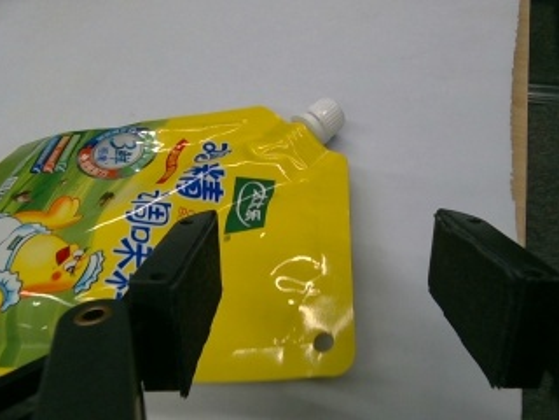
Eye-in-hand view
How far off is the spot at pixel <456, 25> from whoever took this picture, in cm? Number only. 26.3
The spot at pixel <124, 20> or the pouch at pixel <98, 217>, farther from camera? spot at pixel <124, 20>
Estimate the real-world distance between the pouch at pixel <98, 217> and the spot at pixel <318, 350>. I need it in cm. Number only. 11.7
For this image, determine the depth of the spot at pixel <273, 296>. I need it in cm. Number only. 15.5
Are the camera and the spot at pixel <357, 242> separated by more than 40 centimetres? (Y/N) N
